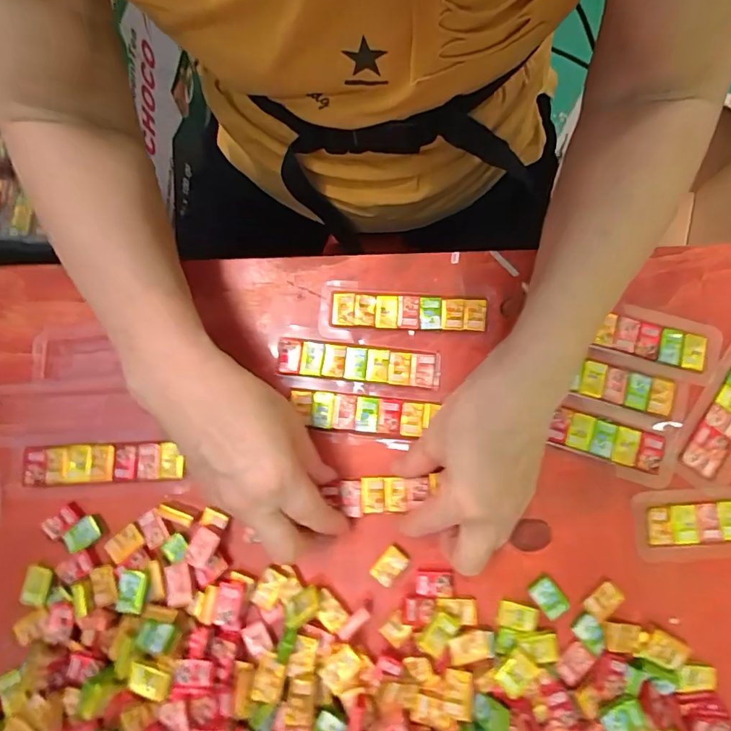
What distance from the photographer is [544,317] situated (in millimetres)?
257

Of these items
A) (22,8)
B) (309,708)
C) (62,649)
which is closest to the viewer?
(22,8)

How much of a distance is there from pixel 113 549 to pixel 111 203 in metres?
0.244

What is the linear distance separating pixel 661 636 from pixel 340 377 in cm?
28.1

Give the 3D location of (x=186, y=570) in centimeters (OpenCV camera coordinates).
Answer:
(-12.5, 14.3, 35.3)

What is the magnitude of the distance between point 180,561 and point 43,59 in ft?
1.100

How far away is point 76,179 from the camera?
295 mm

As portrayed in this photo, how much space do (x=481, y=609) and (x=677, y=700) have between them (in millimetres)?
137

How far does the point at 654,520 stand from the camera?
12.83 inches

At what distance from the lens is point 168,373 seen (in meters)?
0.280

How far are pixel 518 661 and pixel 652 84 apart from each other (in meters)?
0.370

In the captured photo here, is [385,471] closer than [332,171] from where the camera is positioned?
Yes

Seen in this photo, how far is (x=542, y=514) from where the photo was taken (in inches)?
13.45

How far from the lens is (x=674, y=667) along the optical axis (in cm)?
31.0

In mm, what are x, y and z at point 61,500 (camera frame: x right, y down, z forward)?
(-222, 97, 369)

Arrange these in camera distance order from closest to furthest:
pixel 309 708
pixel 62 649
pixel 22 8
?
pixel 22 8 < pixel 309 708 < pixel 62 649

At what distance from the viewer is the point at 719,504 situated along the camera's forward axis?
31.8 cm

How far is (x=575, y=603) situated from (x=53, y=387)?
423 mm

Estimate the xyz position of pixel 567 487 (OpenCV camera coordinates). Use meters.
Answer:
(0.151, 0.088, 0.337)

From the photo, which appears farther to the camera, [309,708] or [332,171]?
[332,171]

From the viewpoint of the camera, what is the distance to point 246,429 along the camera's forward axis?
282mm

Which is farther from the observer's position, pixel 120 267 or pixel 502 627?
pixel 502 627

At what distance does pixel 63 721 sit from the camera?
33.4 cm
